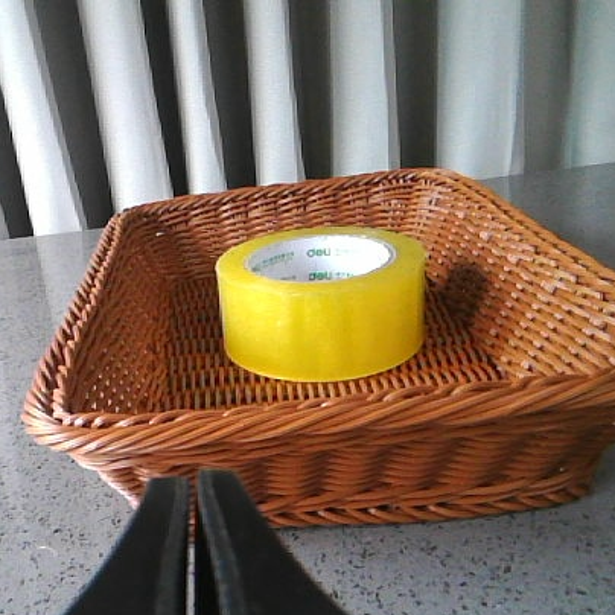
Query: What does the tape measure across? Give it in cm. Leave out the unit.
Result: 10.6
Query: How far off is the basket at pixel (547, 356) from the tape at pixel (320, 303)? Give it in cm. Leave out the unit.
Result: 10.5
Query: How far from the camera would you say the tape is? Give it in cm. Leave out the unit.
Result: 36.5
Query: depth from camera for the basket
Give it in cm. Leave out the unit.
Result: 33.9
